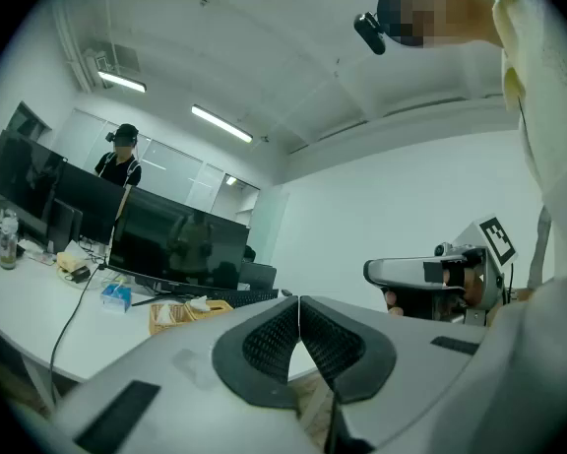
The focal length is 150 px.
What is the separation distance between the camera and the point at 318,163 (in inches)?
101.52

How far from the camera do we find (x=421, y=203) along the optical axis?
106.0cm

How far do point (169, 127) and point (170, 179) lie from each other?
1.071 m

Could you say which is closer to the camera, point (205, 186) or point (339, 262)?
point (339, 262)

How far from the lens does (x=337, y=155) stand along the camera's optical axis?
7.396ft

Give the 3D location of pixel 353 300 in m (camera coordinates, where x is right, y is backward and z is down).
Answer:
(0.692, -1.302, 0.744)

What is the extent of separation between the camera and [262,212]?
3.141 metres

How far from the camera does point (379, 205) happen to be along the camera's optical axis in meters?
1.414

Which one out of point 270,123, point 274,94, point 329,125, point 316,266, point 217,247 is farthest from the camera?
point 270,123

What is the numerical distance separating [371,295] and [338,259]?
542 mm

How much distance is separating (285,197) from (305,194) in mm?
532

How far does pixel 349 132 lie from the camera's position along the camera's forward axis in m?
2.148

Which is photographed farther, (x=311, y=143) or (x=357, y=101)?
(x=311, y=143)

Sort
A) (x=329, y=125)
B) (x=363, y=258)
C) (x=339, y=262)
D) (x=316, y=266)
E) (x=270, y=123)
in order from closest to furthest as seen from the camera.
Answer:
(x=363, y=258)
(x=339, y=262)
(x=316, y=266)
(x=329, y=125)
(x=270, y=123)

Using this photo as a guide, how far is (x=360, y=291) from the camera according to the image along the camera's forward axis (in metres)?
1.286

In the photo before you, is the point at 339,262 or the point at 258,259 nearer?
the point at 339,262

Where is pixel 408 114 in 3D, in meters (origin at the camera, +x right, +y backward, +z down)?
(1.734, -1.364, -1.589)

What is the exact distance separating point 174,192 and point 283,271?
2.450 m

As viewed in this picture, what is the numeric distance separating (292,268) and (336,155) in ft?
6.532

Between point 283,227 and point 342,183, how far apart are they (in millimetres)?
1240

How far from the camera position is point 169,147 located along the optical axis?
2.279 m

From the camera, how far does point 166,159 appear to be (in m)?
2.283

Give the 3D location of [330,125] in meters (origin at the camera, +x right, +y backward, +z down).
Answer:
(0.895, -2.470, -1.994)
